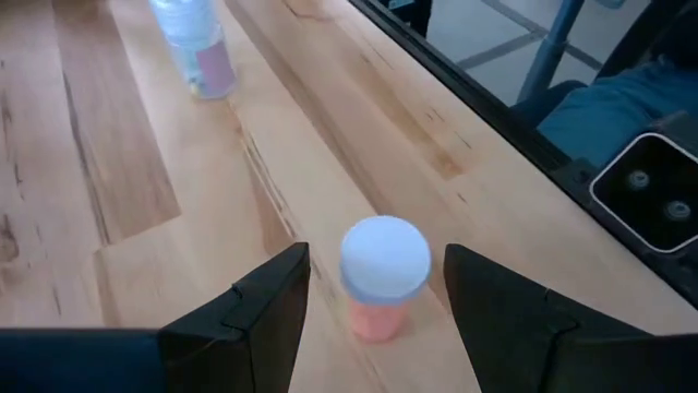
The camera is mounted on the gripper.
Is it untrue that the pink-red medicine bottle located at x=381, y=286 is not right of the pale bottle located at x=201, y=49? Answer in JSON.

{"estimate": "yes"}

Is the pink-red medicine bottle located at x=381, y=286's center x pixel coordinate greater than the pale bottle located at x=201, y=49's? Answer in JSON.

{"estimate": "yes"}

